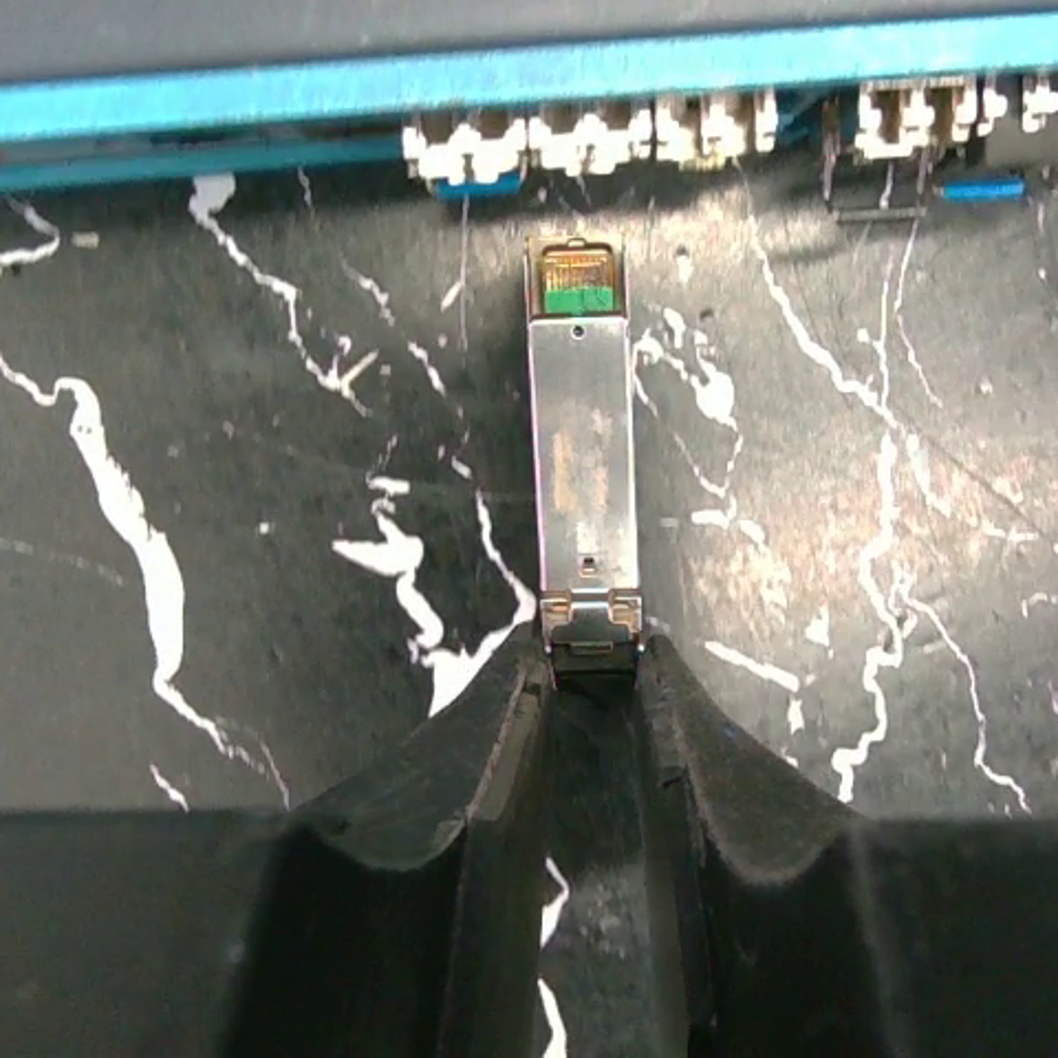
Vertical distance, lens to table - 149 millimetres
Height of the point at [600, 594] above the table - 16 millimetres
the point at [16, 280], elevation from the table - 0 millimetres
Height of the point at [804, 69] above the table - 43 millimetres
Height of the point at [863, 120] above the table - 34 millimetres
